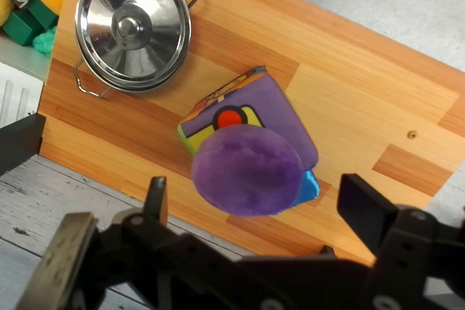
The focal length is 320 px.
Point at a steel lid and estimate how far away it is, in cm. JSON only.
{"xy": [133, 31], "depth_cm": 26.6}
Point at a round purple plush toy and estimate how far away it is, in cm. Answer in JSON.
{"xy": [246, 165], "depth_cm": 17.6}
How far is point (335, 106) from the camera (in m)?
0.286
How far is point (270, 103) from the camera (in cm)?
21.1
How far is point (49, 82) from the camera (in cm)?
33.1
